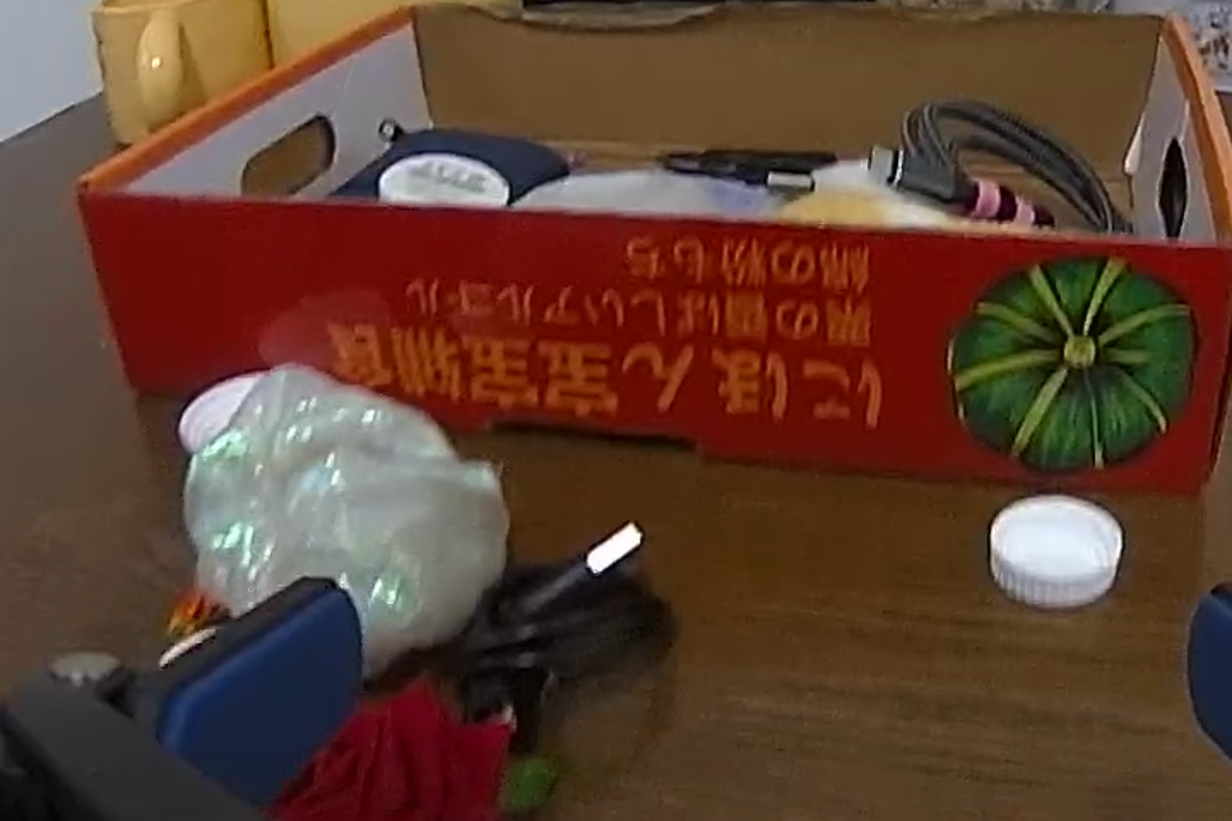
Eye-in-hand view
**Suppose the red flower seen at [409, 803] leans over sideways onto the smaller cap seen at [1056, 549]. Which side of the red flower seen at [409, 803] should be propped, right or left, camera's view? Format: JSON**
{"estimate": "right"}

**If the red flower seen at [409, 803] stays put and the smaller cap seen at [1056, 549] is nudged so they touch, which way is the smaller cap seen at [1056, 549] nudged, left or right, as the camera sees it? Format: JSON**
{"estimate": "left"}

